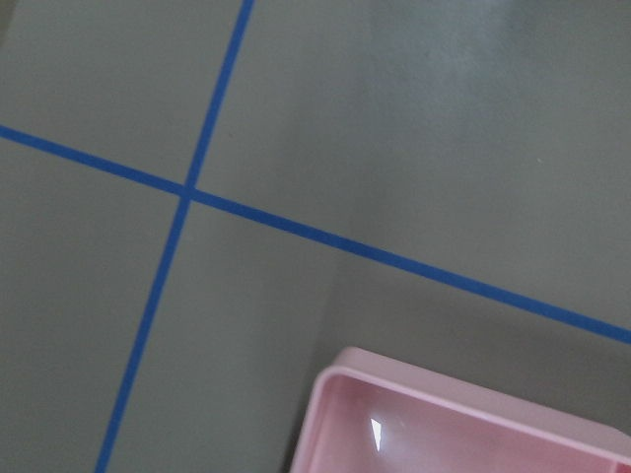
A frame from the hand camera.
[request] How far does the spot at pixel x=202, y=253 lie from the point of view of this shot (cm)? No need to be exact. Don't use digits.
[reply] thirty-nine centimetres
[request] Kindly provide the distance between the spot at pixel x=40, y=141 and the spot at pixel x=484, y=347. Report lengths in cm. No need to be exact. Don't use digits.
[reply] forty-two centimetres
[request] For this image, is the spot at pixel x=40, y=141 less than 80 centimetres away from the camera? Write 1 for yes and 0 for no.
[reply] 1
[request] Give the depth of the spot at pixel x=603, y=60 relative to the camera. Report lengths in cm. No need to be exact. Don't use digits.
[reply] thirty-five centimetres
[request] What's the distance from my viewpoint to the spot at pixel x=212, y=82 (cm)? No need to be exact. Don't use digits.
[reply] thirty-nine centimetres
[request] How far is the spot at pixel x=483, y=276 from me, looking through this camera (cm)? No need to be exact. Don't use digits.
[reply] thirty-six centimetres
